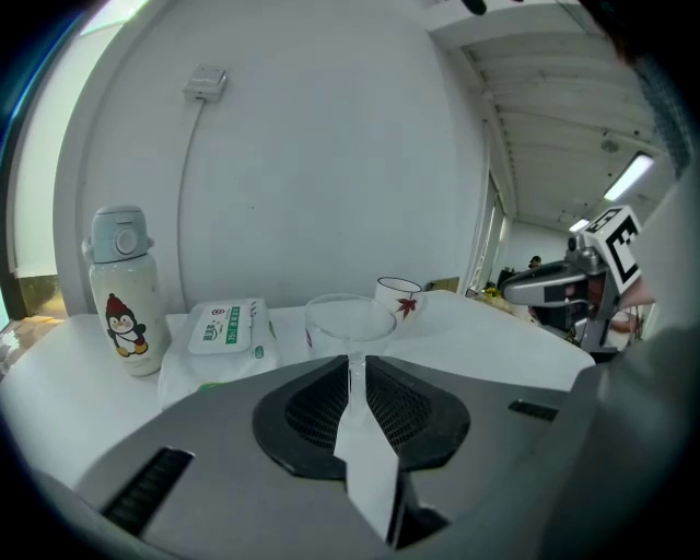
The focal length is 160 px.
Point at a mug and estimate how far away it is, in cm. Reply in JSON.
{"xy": [401, 296], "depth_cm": 24.1}
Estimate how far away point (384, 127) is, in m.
0.45
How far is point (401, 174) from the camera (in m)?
0.56
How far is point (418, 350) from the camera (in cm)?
25.2
